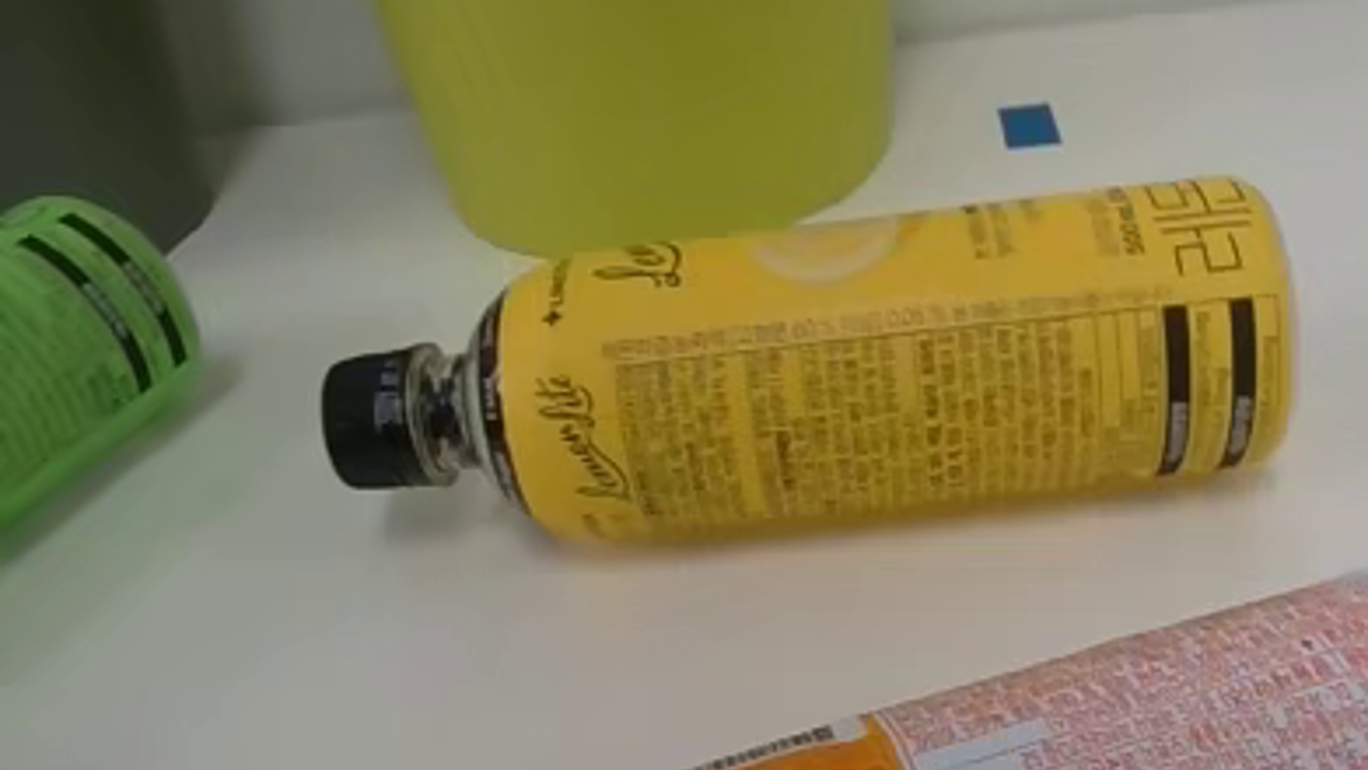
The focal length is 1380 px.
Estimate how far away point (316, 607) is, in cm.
31.1
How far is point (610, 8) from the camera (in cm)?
39.0
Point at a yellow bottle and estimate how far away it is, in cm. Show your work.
Position in the image: (841, 369)
Endpoints: (327, 442), (1292, 319)
Span in the image = √((1292 − 327)² + (442 − 319)²) = 973 px
Actual span ≈ 20.5 cm
Distance from the camera = focal length × actual span ÷ span in the image = 1380 × 20.5 ÷ 973 = 29.1 cm
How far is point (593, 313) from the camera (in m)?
0.281
